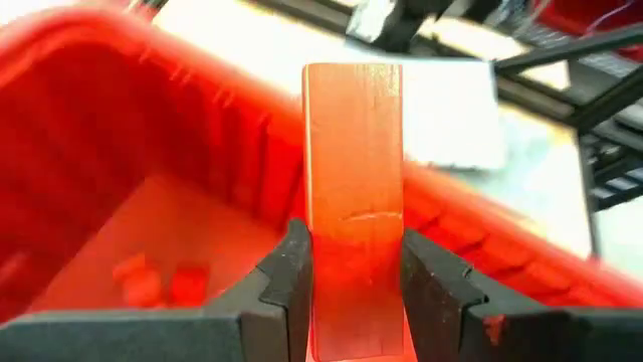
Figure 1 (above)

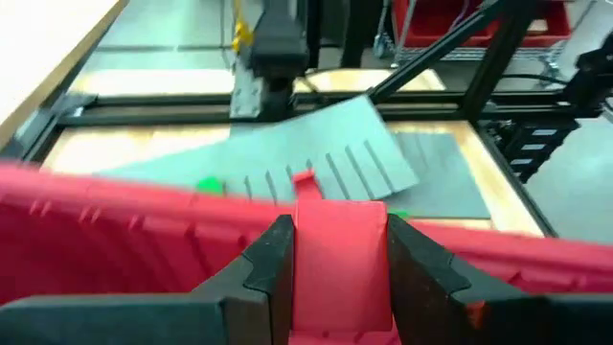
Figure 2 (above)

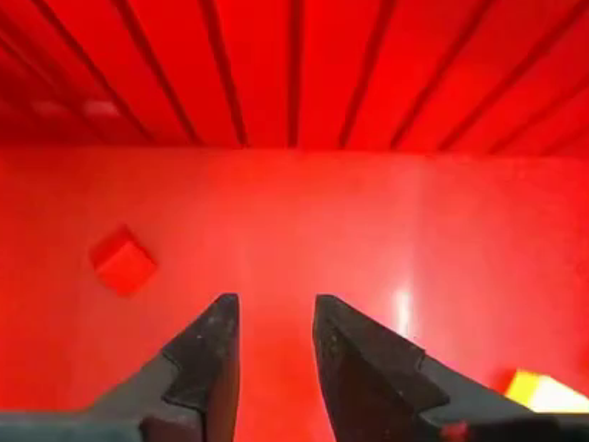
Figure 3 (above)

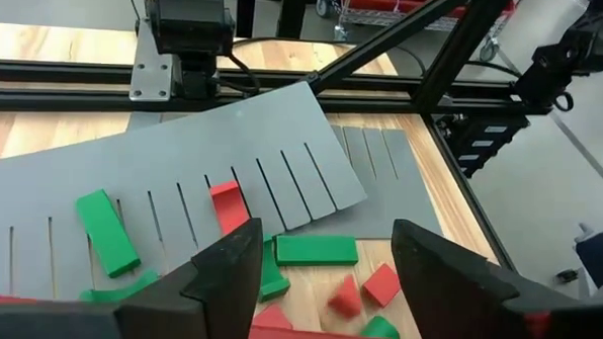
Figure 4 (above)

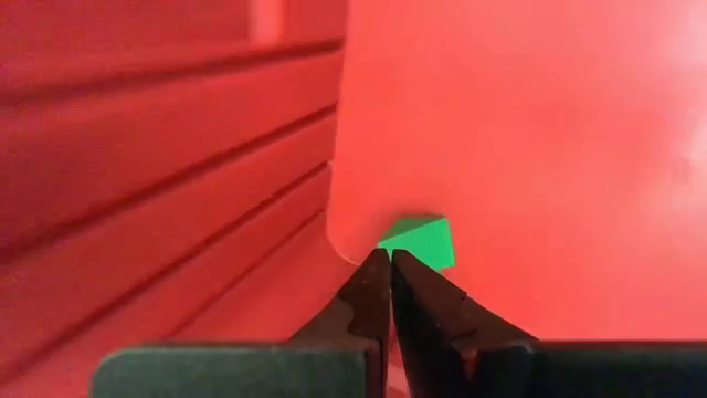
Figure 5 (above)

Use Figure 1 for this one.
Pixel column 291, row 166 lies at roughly 250 mm from the camera.
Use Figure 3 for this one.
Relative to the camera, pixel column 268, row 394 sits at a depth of 293 mm.
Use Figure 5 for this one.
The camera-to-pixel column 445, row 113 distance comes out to 172 mm.
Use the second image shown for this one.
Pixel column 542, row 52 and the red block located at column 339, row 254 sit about 2788 mm from each other.
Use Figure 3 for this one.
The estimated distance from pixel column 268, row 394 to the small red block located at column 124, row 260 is 127 mm.
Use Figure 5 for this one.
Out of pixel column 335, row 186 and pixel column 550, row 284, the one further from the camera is pixel column 335, row 186.
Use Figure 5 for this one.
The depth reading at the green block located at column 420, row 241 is 185 mm.
